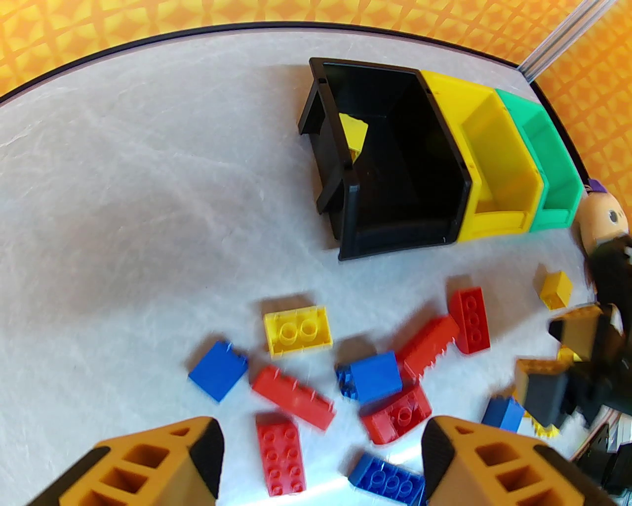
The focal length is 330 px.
Query: Is the gap between the fingertips and the black bin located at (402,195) smaller than 20 cm? True or false?
Result: false
Query: On which side, left or right, of the fingers is the blue lego located at (220,369)? Reply in plain English.
Result: In the photo, the blue lego located at (220,369) is found to the left of the gripper.
Query: if the hand moves 30 cm straight ahead, does it still fall short of the yellow lego located at (297,329)
True or false?
Result: false
Query: How far does the arm still need to advance before the fingertips are even with the blue lego located at (220,369)? Reply in plain English.
Result: The along-axis distance from the fingertips to the blue lego located at (220,369) works out to 11.4 cm.
